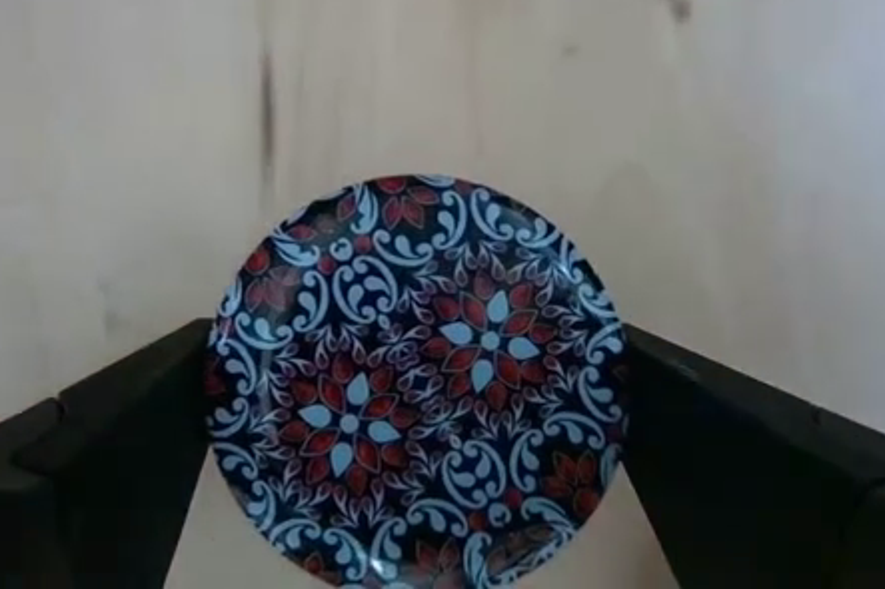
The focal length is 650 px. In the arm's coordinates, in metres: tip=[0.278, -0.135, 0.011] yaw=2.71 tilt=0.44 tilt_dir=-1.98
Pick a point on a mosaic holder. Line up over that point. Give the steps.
Mosaic holder: at (416, 378)
Going straight down, the gripper lands at: (407, 349)
Gap right in the picture ≈ 0.000 m
Gap up in the picture ≈ -0.002 m
Picture right, in the arm's axes = (cos(yaw), sin(yaw)) = (cos(2.71), sin(2.71)) = (-0.908, 0.418)
Picture up, in the arm's axes = (-sin(yaw), cos(yaw)) = (-0.418, -0.908)
Move = gap right × picture right + gap up × picture up = 0.000 × (-0.908, 0.418) + (-0.002) × (-0.418, -0.908) = (0.001, 0.002) m
Goal = tip + move = (0.278, -0.135) + (0.001, 0.002) = (0.279, -0.133) m
Distance to move = √(0.001² + 0.002²) = 0.002 m
Lined up before moving (within 0.02 m)? 0.002 < 0.02, so yes
